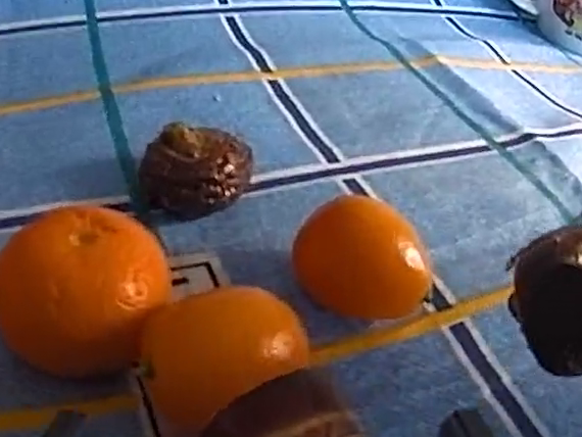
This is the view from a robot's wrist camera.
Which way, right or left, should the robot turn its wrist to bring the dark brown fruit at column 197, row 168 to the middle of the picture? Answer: left
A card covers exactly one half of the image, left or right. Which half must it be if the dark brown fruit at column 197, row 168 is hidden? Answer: left
